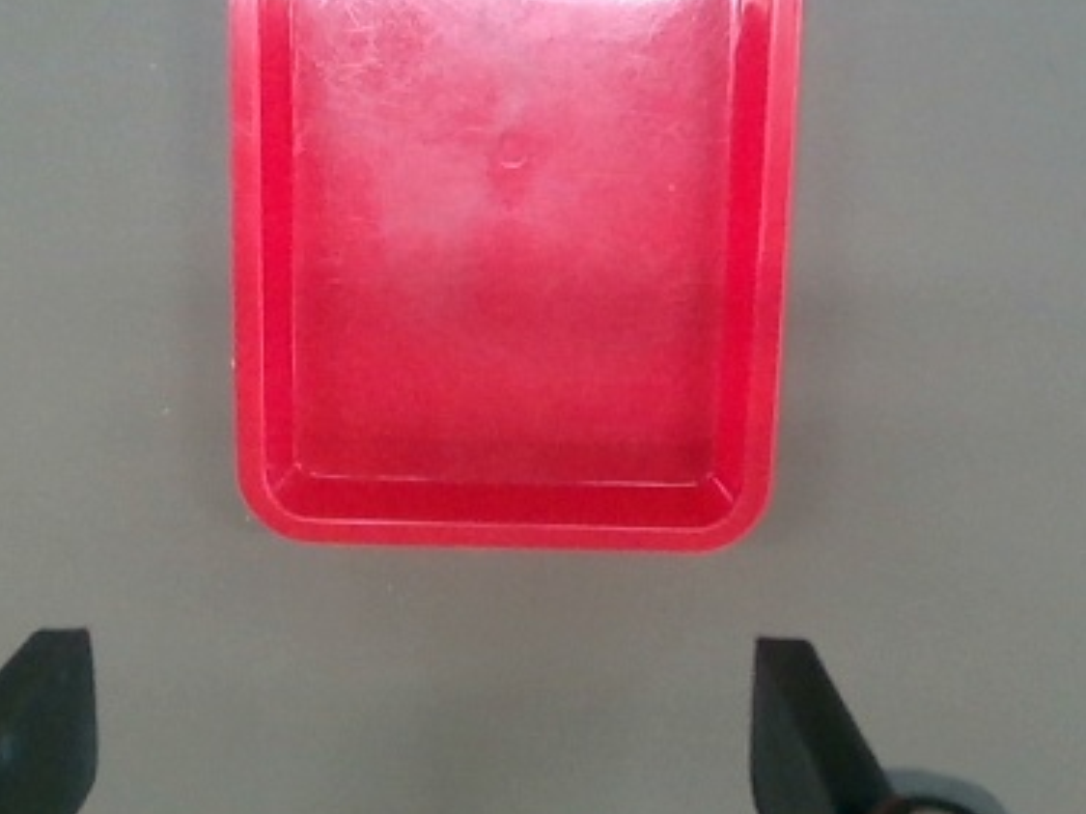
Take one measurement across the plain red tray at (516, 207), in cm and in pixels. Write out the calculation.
Actual size ≈ 26.5 cm
Edge pixels: (232, 193), (788, 206)
Size in the image = √((788 - 232)² + (206 - 193)²) = 556 px
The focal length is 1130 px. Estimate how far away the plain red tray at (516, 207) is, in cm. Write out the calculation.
Depth = focal length × actual size / size in the image = 1130 × 26.5 / 556 = 53.9 cm
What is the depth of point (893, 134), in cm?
55.3
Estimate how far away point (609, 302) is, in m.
0.57
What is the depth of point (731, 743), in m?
0.60
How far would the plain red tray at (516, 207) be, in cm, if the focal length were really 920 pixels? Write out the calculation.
Depth = focal length × actual size / size in the image = 920 × 26.5 / 556 = 43.8 cm
